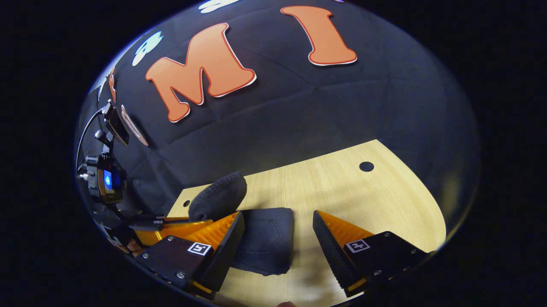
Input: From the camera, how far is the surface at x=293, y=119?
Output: About 16.8 inches.
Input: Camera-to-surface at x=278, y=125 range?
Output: About 17.3 inches.
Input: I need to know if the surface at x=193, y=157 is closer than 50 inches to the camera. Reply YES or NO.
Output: YES.
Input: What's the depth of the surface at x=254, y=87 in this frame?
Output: About 13.5 inches.
